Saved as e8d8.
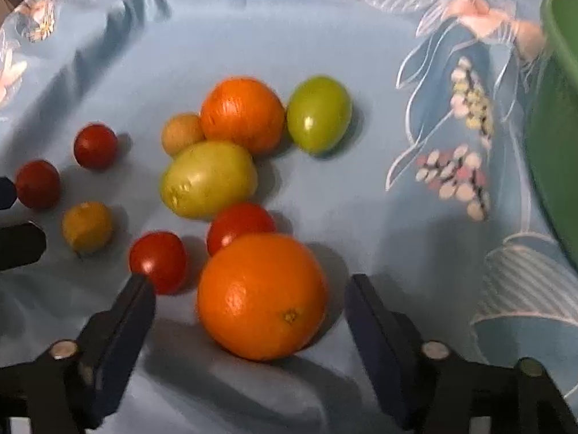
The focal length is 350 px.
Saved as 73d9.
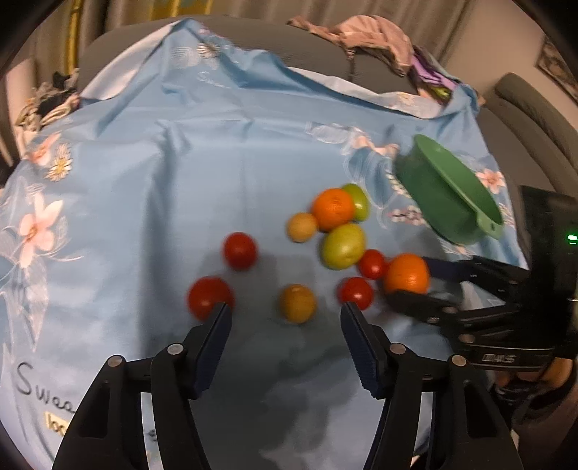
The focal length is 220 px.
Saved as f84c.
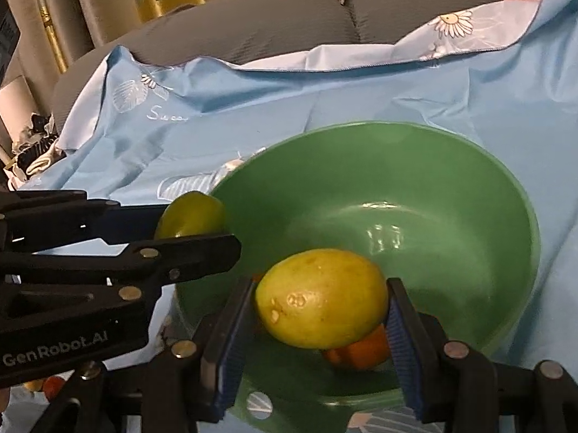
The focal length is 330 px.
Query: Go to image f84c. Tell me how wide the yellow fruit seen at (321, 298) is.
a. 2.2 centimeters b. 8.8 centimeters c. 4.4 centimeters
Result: c.
